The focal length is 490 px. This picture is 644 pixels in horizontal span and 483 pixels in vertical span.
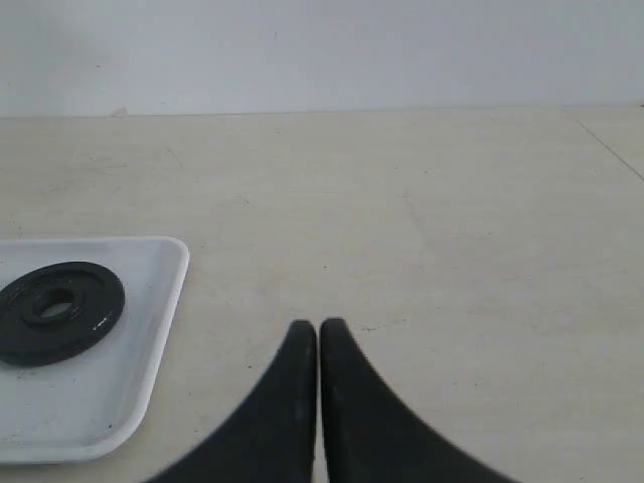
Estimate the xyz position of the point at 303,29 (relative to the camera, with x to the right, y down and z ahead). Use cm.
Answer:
(-2.1, -23.4, 61.2)

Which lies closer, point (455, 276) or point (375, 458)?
point (375, 458)

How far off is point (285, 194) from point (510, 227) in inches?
8.60

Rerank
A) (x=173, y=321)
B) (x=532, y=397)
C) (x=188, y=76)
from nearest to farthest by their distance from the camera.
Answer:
1. (x=532, y=397)
2. (x=173, y=321)
3. (x=188, y=76)

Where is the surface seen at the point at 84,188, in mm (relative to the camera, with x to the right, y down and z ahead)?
(-245, -33, 518)

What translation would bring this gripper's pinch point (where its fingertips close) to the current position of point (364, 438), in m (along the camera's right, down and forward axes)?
(0.005, -0.003, -0.050)

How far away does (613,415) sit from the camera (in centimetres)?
29.7

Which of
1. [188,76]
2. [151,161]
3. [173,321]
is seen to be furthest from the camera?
[188,76]

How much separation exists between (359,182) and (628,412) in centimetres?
30.8

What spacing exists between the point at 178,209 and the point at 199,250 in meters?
0.07

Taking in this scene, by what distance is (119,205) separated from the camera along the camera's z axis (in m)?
0.49

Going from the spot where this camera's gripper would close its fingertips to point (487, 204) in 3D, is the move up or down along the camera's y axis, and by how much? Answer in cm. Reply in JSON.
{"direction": "up", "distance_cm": 4.9}

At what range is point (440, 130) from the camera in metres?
0.63

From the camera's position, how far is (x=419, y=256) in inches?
16.61

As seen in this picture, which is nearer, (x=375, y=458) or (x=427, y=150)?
(x=375, y=458)

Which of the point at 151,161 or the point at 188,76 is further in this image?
the point at 188,76

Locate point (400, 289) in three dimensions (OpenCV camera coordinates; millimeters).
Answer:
(63, 54, 388)

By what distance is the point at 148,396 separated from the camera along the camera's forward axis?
1.010 ft

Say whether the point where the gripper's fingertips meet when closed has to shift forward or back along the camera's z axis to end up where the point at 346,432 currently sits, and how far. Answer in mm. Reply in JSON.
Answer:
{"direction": "back", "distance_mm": 48}

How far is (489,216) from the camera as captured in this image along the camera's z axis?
1.537ft

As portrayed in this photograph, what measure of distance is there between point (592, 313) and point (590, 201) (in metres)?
0.16

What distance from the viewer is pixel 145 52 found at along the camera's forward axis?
24.68 inches

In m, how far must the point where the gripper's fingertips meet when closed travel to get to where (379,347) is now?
0.23

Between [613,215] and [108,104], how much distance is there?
24.01 inches

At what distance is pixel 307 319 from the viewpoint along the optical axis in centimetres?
36.2

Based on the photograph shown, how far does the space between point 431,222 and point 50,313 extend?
1.052 feet

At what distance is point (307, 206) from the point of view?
48.7 cm
